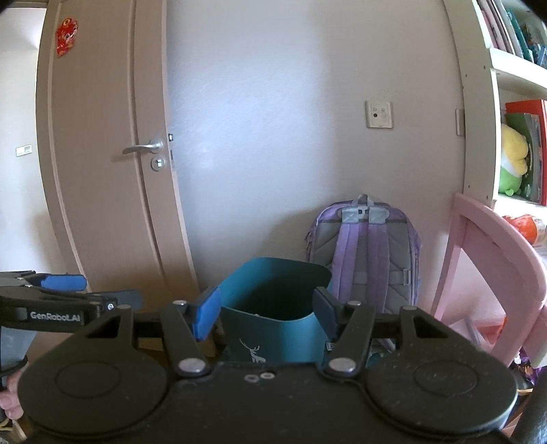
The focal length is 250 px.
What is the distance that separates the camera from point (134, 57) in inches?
25.63

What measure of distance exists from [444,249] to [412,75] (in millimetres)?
561

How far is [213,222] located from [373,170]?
23.45 inches

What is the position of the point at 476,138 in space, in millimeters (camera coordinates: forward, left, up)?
(482, -564, 253)

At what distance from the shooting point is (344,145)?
0.706 metres

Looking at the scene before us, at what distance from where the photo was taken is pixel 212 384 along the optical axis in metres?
0.050

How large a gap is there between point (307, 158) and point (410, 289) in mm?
490

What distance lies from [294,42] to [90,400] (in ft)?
2.834

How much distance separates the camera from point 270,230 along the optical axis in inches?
34.82

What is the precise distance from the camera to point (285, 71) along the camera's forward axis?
67.1cm

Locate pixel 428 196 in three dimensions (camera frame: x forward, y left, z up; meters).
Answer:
(0.668, -0.492, 0.109)

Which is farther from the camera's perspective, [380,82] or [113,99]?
[113,99]

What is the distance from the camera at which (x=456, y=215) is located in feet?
1.978

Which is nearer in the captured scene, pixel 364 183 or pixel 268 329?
pixel 268 329

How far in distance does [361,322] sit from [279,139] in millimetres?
753

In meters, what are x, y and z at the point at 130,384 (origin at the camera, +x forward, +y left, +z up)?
(0.044, 0.032, -0.035)

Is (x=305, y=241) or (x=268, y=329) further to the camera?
(x=305, y=241)

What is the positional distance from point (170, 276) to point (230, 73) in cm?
78.6

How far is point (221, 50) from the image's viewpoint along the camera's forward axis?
0.693m

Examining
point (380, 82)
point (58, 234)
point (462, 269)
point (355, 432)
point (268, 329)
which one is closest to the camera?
point (355, 432)

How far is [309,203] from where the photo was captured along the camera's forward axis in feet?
2.644

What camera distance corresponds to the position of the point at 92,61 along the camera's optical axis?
649 millimetres

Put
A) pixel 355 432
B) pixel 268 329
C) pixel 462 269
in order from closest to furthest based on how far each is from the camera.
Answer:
pixel 355 432, pixel 268 329, pixel 462 269
